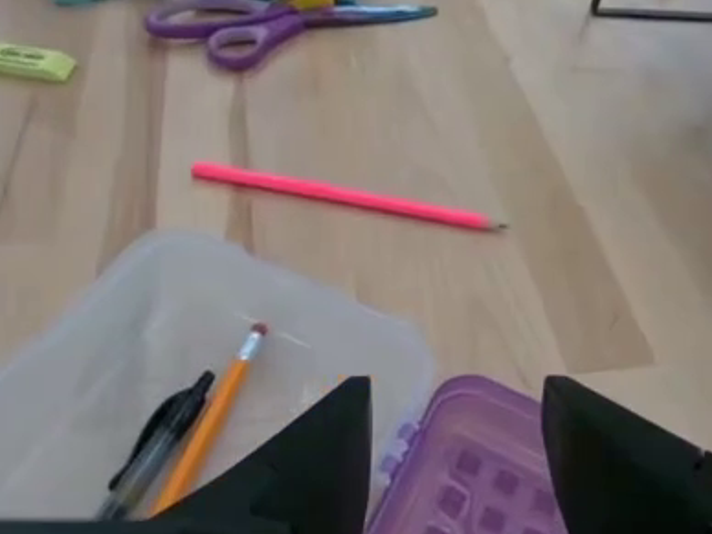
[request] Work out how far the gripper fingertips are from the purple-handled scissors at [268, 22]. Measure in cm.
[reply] approx 36.7 centimetres
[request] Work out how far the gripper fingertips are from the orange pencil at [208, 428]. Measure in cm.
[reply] approx 14.8 centimetres
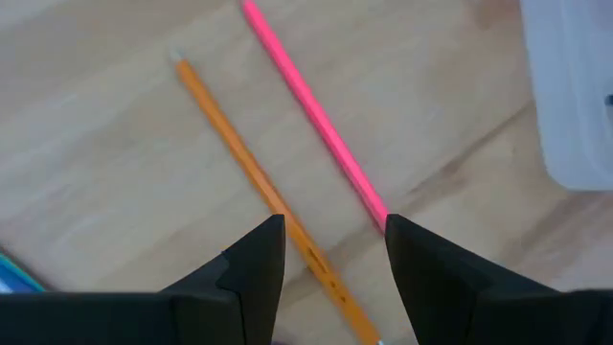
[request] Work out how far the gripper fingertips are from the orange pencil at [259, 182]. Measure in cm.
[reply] approx 4.7 centimetres
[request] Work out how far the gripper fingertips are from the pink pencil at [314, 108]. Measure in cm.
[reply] approx 6.6 centimetres
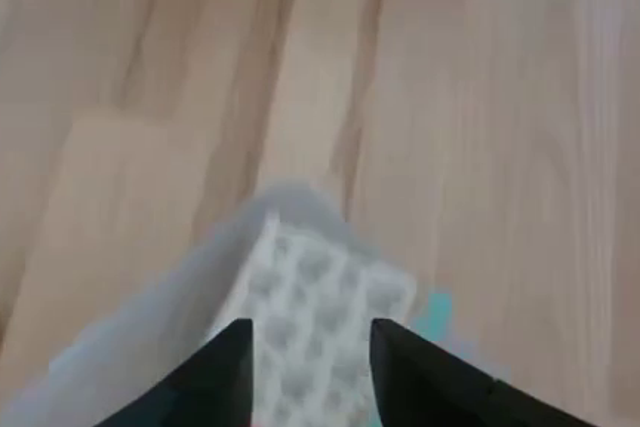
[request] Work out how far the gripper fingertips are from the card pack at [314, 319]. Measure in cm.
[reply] approx 7.2 centimetres
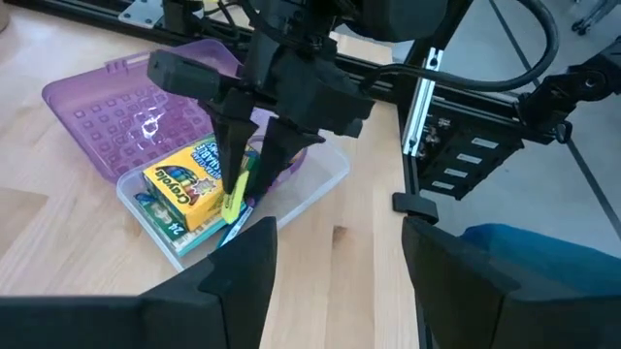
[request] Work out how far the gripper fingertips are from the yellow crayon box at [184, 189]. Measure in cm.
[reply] approx 21.9 centimetres
